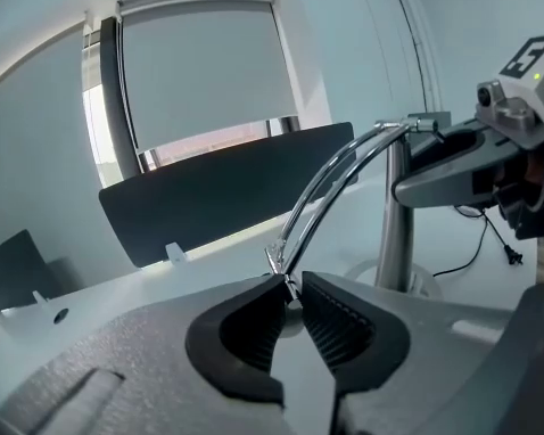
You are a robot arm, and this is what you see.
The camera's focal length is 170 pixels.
1. Work out how far the surface at <425, 197> is from the dark divider panel at pixel <220, 198>. (in metres) Reply in plain English.
Just about 0.444 metres.
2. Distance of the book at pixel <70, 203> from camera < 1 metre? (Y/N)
I can't see the book here.
